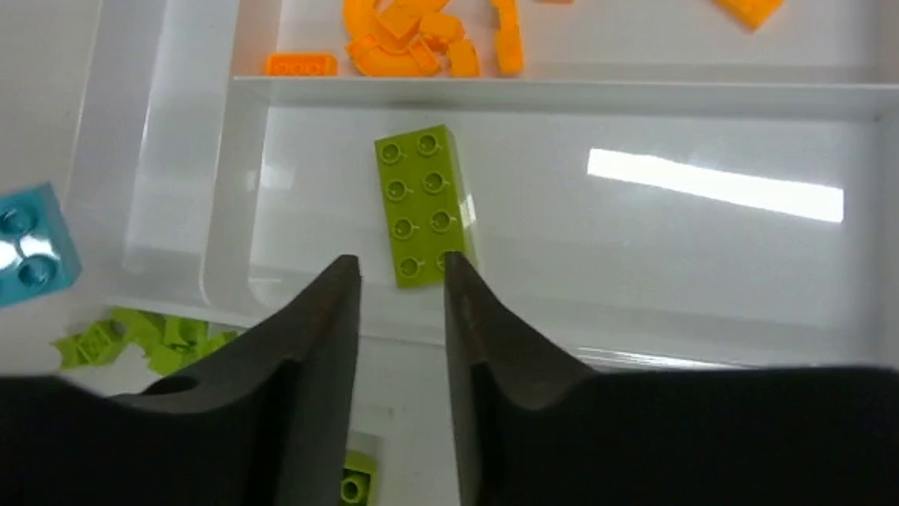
Operator: How long is the long lime-green plastic brick at x=428, y=218, in centimetres?
Robot: 6.2
Operator: I need the width of the long lime-green plastic brick at x=428, y=218. Give it in centimetres.
Robot: 3.3
Operator: What's the distance to the small square teal-blue plastic brick at x=2, y=252 from the camera position, in centimetres?
Robot: 17.4
Operator: How far away from the viewer does the long lime-green plastic brick at x=428, y=218 sit, in centimetres?
Robot: 24.8
